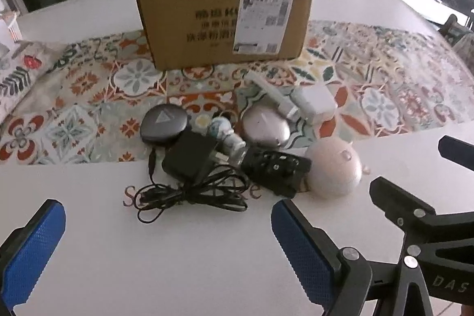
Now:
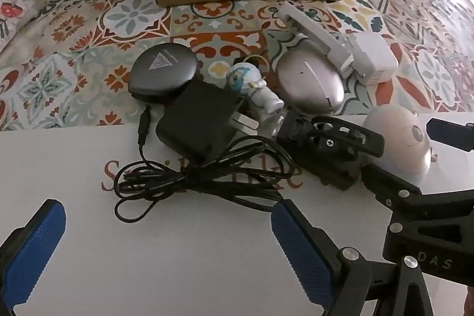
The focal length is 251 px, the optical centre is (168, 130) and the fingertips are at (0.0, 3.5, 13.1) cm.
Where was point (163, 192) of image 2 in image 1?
[168, 202]
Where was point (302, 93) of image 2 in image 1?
[258, 135]
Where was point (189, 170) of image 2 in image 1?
[186, 188]
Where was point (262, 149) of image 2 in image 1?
[231, 174]
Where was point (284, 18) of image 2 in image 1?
[249, 81]
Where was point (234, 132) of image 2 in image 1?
[213, 164]
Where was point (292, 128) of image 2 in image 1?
[251, 159]
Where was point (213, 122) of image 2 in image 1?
[199, 157]
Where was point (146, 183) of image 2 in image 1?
[157, 197]
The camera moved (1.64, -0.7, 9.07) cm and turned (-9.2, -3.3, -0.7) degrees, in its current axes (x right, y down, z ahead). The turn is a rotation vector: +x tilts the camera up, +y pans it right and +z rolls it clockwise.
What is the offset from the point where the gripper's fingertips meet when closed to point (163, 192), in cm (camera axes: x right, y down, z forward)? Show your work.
In image 1: (168, 202)
Lens distortion: too large to triangulate
Estimated depth ≈ 15.2 cm
Right of the camera = (x − centre x) × depth ÷ focal length = (163 − 168) × 15.2 ÷ 251 = -0.3 cm
Down from the camera = (y − centre y) × depth ÷ focal length = (192 − 130) × 15.2 ÷ 251 = 3.8 cm
Offset = (right, down, depth) − fingertips = (-0.3, 3.8, 15.2) − (0.0, 3.5, 13.1) = (-0.3, 0.3, 2.1) cm
Between the fingers? no
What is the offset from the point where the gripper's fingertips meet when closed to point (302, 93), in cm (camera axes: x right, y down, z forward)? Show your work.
In image 1: (258, 135)
Lens distortion: too large to triangulate
Estimated depth ≈ 15.9 cm
Right of the camera ≈ 9.5 cm
Down from the camera ≈ -2.7 cm
Offset = (right, down, depth) − fingertips = (9.5, -2.7, 15.9) − (0.0, 3.5, 13.1) = (9.5, -6.2, 2.8) cm
Between the fingers? no
